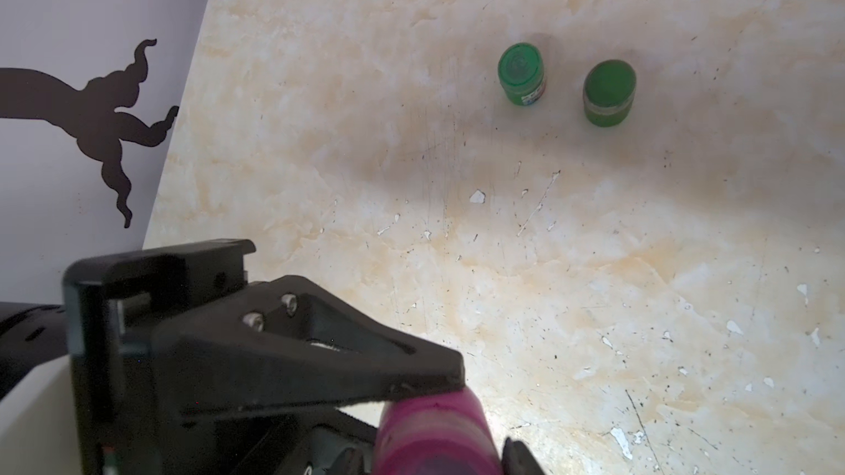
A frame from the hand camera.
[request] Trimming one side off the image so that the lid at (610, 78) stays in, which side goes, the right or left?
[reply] Left.
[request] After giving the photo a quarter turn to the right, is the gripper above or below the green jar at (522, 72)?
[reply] Above.
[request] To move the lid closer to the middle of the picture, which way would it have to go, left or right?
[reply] Left.
